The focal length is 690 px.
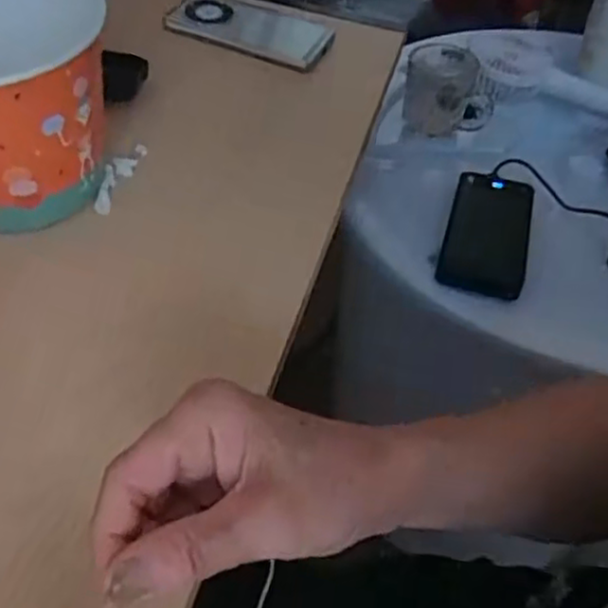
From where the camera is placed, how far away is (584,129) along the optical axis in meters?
0.82

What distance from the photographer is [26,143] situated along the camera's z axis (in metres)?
0.42

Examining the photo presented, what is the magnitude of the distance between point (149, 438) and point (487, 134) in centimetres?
62.9

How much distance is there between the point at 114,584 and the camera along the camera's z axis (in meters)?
0.25

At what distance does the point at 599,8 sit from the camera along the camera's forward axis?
0.80 m

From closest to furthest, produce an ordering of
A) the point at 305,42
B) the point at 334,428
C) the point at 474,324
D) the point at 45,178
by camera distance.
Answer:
the point at 334,428, the point at 45,178, the point at 474,324, the point at 305,42

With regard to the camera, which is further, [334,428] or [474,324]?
[474,324]

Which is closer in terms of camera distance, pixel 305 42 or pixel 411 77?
pixel 305 42

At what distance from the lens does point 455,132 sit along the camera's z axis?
0.78m

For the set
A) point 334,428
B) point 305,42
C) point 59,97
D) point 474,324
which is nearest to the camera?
point 334,428

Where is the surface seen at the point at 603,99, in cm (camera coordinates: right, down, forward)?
(36.1, -24.8, 84.0)

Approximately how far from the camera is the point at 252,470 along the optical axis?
0.28 metres

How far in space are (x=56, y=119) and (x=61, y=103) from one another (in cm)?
1.3

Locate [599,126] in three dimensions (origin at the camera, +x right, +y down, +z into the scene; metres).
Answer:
(0.347, -0.211, 0.823)

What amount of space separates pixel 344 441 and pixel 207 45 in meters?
0.49

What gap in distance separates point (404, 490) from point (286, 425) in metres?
0.06

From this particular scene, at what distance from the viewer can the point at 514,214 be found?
67.2 cm

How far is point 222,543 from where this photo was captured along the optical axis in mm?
259

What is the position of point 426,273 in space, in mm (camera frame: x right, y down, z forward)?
(108, -29, 625)

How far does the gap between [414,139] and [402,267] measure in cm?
21.1

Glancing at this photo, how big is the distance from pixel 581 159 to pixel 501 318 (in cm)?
28.4

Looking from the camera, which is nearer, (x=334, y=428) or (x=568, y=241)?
(x=334, y=428)

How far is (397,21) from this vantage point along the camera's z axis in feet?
4.33
